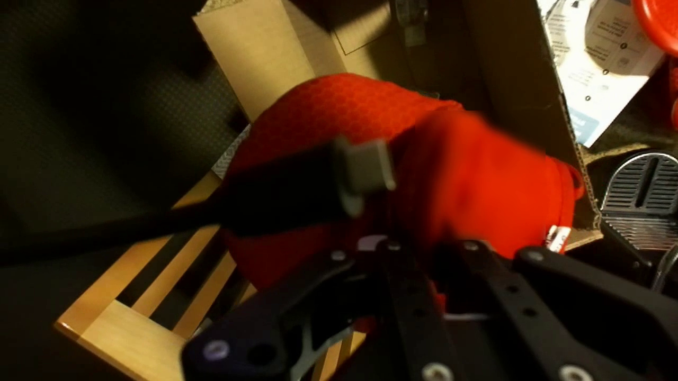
### Please report the distance between the lens and the spot at pixel (103, 24).
(A) 0.369 metres (B) 1.203 metres (C) 0.666 metres
(B) 1.203 metres

### Are the camera and the spot at pixel (287, 58) separated by more than 0.4 metres?
(A) Yes (B) No
(B) No

### Depth of the spot at pixel (397, 247) from the viewer?
(A) 0.128 metres (B) 0.058 metres
(A) 0.128 metres

### How far is the spot at pixel (631, 198) from me, looking through this camera?
(A) 0.482 metres (B) 1.166 metres (C) 0.750 metres
(A) 0.482 metres

### What's the distance to the spot at pixel (622, 196) from the camera position?
(A) 0.482 metres (B) 0.221 metres (C) 0.047 metres (D) 0.101 metres
(A) 0.482 metres

### What depth does the camera see the spot at pixel (659, 238) at?
(A) 0.196 metres (B) 0.310 metres (C) 0.489 metres
(C) 0.489 metres

